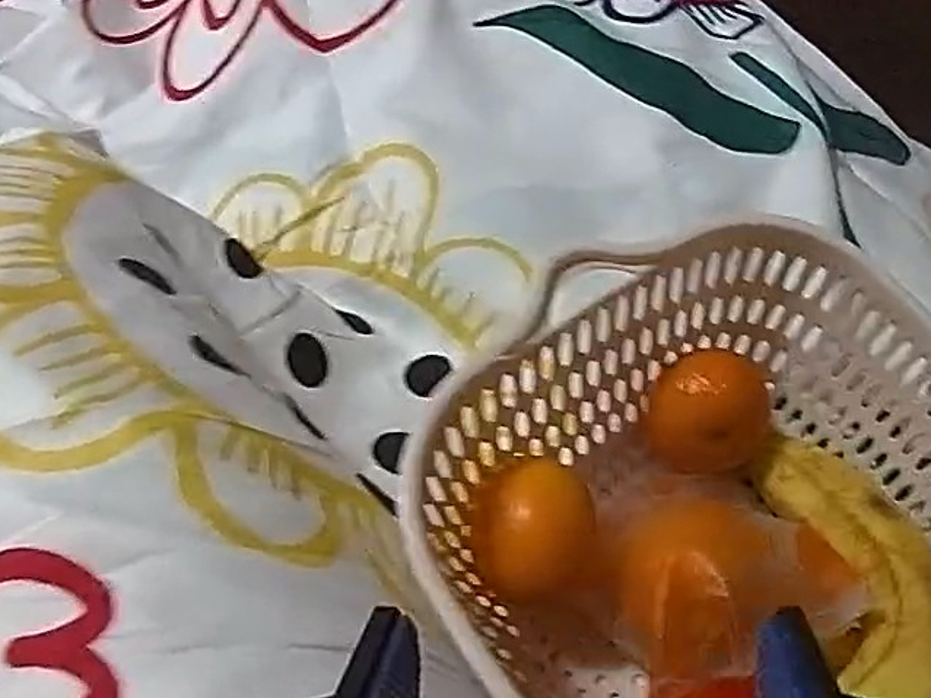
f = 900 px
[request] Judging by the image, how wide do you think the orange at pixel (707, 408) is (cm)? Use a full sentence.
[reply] The real width of the orange at pixel (707, 408) is roughly 3.8 cm.
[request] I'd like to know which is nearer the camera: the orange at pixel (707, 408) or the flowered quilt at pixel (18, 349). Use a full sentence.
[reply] Looking at the orange at pixel (707, 408) and the flowered quilt at pixel (18, 349), the camera sits closer to the flowered quilt.
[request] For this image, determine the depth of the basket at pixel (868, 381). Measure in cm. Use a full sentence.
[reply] The distance between the lens and the basket at pixel (868, 381) is 28.0 cm.
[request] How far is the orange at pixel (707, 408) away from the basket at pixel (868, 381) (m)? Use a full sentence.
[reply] Measured in 3D, the distance from the orange at pixel (707, 408) to the basket at pixel (868, 381) is 0.056 m.
